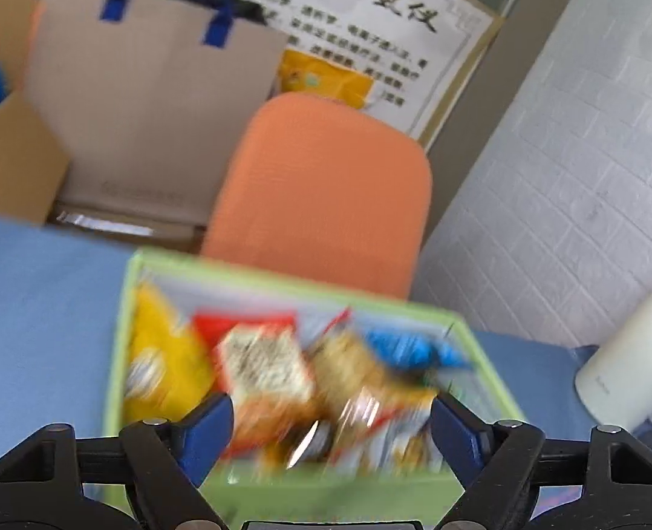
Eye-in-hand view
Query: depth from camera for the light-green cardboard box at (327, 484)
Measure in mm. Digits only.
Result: 204
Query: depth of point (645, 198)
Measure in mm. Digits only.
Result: 657
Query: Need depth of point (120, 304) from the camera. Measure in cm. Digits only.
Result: 35.7
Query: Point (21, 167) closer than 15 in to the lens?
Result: no
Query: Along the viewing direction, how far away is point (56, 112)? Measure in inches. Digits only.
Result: 24.4
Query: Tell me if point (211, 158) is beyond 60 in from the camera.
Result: no
